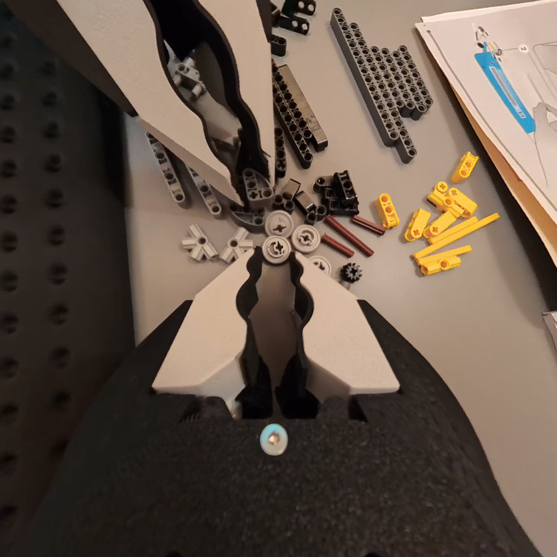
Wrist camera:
> 7.7 cm — is point x=487, y=278 closer than that to the camera?
no
> Judging from the image, how far is point x=148, y=228 from point x=487, y=278?
23 cm
> Which is at a greater distance from the camera, point x=87, y=404 or point x=380, y=191?
I'd go with point x=380, y=191.
